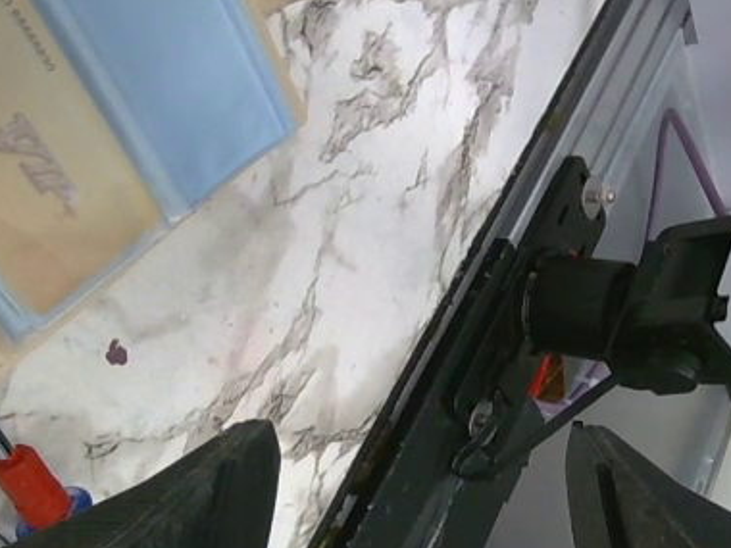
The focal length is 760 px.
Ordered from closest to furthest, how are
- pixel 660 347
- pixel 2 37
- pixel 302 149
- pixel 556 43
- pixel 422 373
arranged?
pixel 2 37 → pixel 302 149 → pixel 660 347 → pixel 422 373 → pixel 556 43

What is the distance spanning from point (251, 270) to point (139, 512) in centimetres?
22.1

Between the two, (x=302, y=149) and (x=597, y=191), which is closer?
(x=302, y=149)

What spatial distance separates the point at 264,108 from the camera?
294mm

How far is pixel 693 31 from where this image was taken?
616 mm

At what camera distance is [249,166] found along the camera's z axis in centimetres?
29.8

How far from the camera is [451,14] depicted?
39.4cm

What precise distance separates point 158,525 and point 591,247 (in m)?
0.471

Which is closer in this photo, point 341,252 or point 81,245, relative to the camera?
point 81,245

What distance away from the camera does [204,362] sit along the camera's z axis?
0.989ft

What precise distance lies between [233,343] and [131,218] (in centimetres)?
7.2

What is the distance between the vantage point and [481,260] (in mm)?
438

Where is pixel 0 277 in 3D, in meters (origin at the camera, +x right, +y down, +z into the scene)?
(-0.106, 0.002, 0.233)

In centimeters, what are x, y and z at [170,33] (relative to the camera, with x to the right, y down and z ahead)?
(-6.3, -7.8, 26.4)

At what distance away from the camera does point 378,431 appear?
385 mm

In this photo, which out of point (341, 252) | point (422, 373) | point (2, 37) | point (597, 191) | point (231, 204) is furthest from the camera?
point (597, 191)

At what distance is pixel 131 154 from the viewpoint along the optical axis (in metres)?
0.259

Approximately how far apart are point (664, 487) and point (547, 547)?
19.24 inches

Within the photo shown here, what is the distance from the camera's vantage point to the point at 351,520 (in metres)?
0.377

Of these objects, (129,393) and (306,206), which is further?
(306,206)

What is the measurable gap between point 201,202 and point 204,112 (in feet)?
0.103

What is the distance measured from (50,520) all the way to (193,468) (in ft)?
0.497

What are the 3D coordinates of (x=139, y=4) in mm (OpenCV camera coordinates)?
(-71, -85, 256)
